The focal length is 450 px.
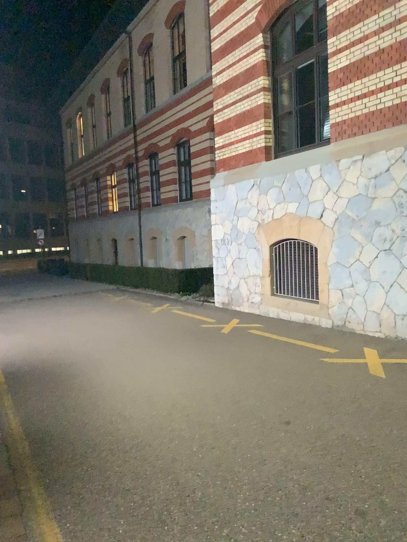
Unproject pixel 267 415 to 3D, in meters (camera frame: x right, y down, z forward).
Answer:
(0.57, 1.34, 4.01)

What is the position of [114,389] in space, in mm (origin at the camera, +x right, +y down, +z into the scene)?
(-965, 1364, 4930)

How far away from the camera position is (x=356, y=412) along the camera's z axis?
3.88 m

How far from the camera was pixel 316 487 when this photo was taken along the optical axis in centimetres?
282

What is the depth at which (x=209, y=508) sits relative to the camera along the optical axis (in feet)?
8.86

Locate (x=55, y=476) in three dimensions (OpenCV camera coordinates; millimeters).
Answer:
(-1054, 1512, 3219)

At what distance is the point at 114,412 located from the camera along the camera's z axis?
4289 millimetres

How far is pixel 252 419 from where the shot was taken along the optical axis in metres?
3.94

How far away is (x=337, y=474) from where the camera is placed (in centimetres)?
295

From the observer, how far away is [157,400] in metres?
4.57

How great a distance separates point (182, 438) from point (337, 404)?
146cm

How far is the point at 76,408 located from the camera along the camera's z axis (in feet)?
14.5

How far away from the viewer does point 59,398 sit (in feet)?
15.5

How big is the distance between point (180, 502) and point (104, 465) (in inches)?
30.9
